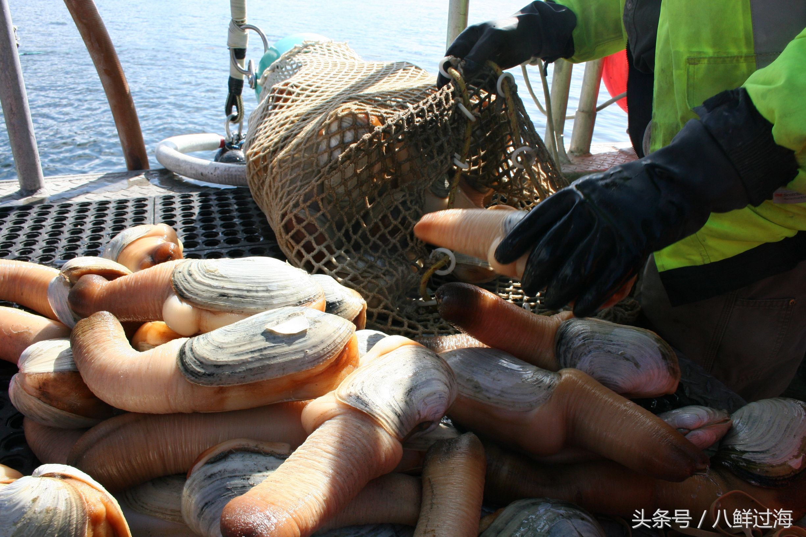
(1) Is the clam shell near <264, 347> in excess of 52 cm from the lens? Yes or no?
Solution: Yes
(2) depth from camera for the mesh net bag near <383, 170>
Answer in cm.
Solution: 109.4 cm.
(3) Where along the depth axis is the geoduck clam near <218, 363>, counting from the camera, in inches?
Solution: 27.7 in, roughly.
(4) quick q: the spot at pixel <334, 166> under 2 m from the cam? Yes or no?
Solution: Yes
